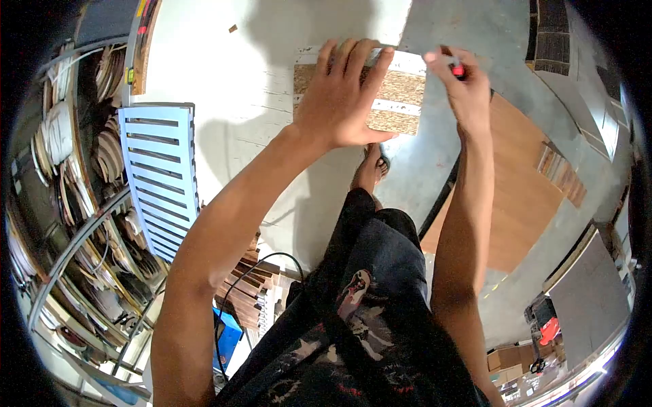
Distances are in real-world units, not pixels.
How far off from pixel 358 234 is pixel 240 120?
37.7cm

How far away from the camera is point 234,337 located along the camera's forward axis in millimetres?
728

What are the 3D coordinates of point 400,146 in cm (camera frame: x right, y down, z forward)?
(43.6, -39.2, 113.5)

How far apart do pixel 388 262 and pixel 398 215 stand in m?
0.284

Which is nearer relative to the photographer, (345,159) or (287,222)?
(345,159)

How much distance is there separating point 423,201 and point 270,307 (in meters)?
1.082

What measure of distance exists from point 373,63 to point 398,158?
1022mm

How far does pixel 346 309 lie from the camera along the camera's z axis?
318 mm

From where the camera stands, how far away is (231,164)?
418 mm

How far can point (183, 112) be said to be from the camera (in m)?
0.323

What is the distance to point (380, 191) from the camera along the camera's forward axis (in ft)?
4.077

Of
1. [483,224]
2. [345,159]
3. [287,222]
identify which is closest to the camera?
[483,224]

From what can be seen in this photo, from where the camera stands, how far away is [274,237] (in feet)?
1.699

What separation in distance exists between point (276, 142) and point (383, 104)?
0.507 feet

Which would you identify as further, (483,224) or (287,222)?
(287,222)

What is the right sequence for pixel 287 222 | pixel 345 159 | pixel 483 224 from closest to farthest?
pixel 483 224 < pixel 345 159 < pixel 287 222

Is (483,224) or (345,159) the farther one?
(345,159)

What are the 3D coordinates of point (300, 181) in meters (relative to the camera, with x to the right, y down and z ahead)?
(-0.051, -0.064, 0.418)

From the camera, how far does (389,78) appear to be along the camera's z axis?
0.760 feet

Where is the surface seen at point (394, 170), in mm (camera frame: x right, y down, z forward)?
(405, -251, 1181)

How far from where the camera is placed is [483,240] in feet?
0.734

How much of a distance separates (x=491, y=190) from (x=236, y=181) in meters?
0.328

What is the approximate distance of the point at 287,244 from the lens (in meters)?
0.520
